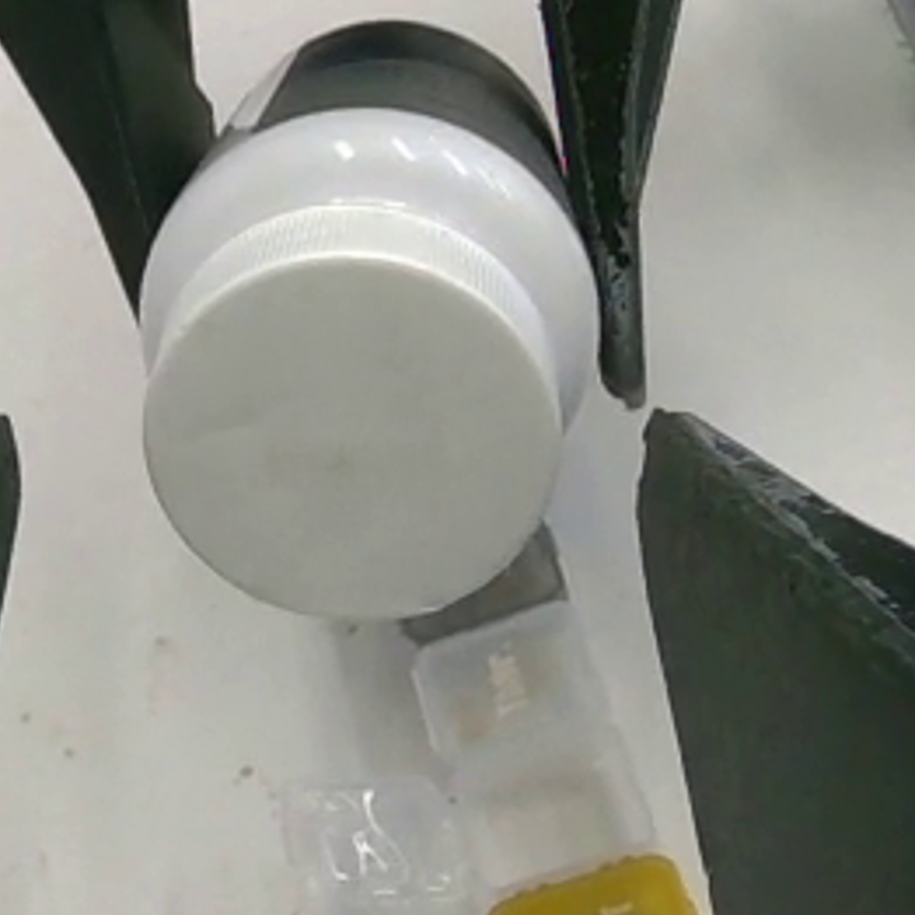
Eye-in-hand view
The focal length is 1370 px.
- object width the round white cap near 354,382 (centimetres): 4
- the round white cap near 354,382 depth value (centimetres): 12
